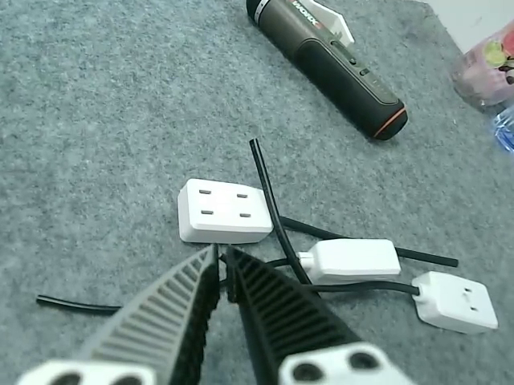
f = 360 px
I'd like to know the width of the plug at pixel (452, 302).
~3.1 cm

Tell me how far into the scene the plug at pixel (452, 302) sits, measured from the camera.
~21.1 cm

